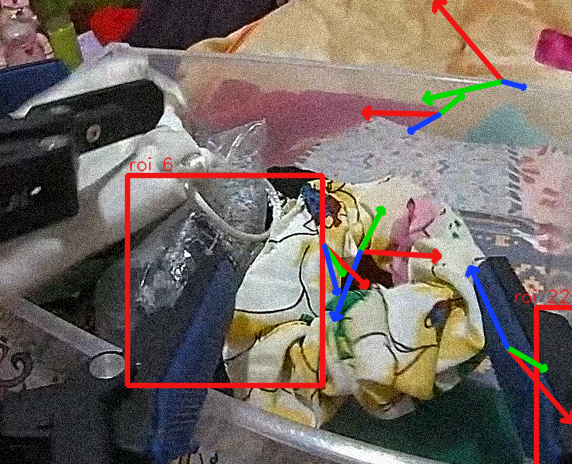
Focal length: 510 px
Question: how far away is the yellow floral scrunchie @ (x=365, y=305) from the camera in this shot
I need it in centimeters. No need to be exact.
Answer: about 13 centimetres

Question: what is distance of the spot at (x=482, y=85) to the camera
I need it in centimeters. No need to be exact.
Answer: about 19 centimetres

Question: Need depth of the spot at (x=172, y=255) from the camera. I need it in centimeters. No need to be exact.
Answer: about 15 centimetres

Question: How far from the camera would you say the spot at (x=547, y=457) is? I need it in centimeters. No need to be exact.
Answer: about 7 centimetres

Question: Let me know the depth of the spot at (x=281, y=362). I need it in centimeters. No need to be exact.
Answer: about 13 centimetres

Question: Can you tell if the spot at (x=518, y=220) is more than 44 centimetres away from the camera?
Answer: no

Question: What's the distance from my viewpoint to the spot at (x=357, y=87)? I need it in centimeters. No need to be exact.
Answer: about 22 centimetres

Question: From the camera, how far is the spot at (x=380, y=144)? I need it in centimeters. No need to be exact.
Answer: about 23 centimetres

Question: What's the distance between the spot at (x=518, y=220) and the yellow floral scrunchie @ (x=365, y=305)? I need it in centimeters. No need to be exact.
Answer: about 14 centimetres

